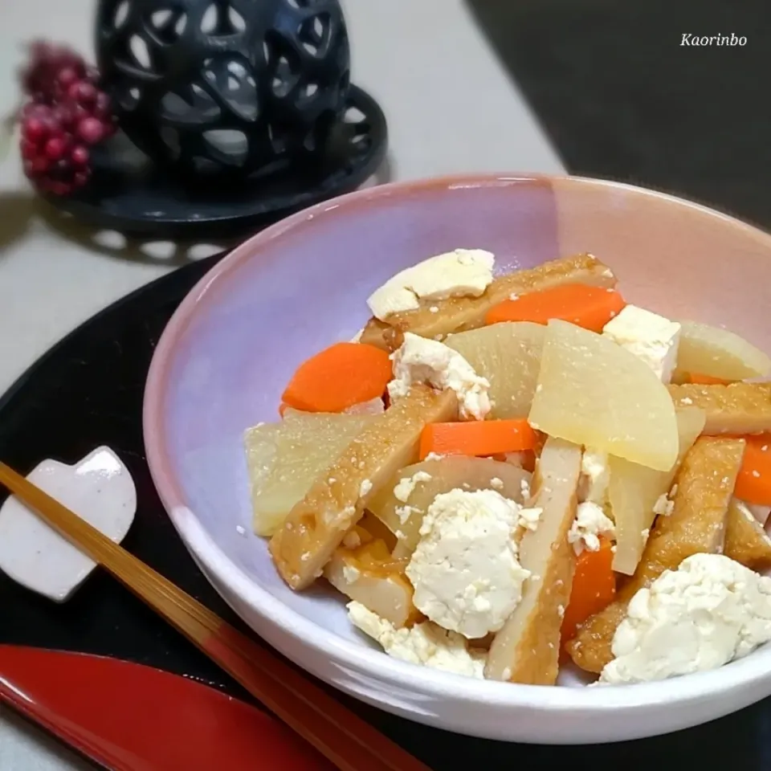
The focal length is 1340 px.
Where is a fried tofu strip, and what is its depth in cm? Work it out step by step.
Location: (483, 303)
Edges: (361, 339), (606, 267)
Size in the image = sqrt((606 - 361)^2 + (339 - 267)^2) = 255 px
True size ≈ 7.6 cm
Depth = focal length * true size / size in the image = 1340 * 7.6 / 255 = 39.9 cm
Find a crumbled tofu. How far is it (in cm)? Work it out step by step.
Location: (468, 562)
Edges: (465, 636), (475, 491)
Size in the image = sqrt((475 - 465)^2 + (636 - 491)^2) = 145 px
True size ≈ 3.6 cm
Depth = focal length * true size / size in the image = 1340 * 3.6 / 145 = 33.3 cm
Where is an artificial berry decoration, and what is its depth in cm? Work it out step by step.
Location: (61, 118)
Edges: (61, 46), (61, 193)
Size in the image = 193 - 46 = 147 px
True size ≈ 5.5 cm
Depth = focal length * true size / size in the image = 1340 * 5.5 / 147 = 50.1 cm
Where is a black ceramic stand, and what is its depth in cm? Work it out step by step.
Location: (229, 201)
Edges: (53, 204), (385, 151)
Size in the image = sqrt((385 - 53)^2 + (204 - 151)^2) = 336 px
True size ≈ 12.5 cm
Depth = focal length * true size / size in the image = 1340 * 12.5 / 336 = 49.9 cm
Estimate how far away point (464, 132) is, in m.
0.592
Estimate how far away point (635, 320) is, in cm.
38.5
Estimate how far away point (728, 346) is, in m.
0.388
